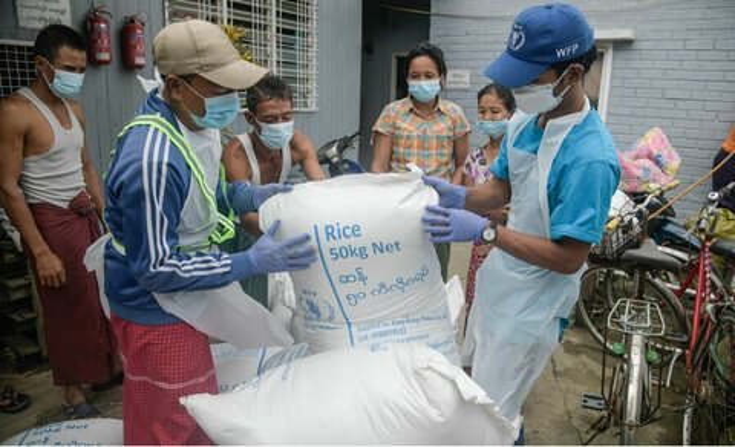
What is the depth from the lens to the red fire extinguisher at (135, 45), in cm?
367.6
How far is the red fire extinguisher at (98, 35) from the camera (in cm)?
342.0
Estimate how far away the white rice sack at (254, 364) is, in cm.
170.1
